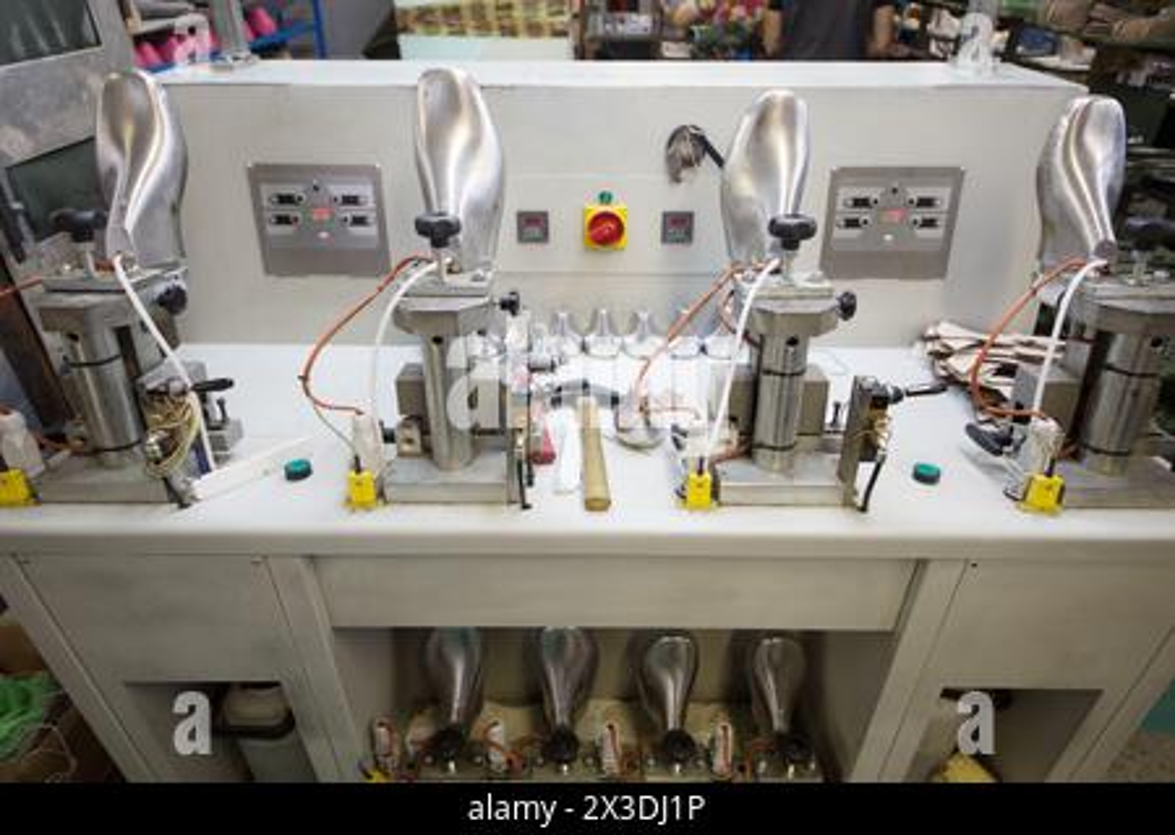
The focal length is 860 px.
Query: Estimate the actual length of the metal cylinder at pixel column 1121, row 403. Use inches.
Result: Best guess, 6.7 inches.
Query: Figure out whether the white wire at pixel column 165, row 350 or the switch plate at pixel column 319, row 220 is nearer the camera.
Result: It looks like the white wire is nearer.
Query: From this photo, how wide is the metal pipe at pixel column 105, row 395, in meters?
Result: Something like 0.065 meters.
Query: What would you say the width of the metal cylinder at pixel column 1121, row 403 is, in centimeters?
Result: My estimate is 7.7 centimeters.
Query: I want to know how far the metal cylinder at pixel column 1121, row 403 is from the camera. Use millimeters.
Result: It's about 1036 millimeters away.
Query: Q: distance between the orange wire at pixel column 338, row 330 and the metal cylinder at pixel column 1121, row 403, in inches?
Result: Best guess: 39.3 inches.
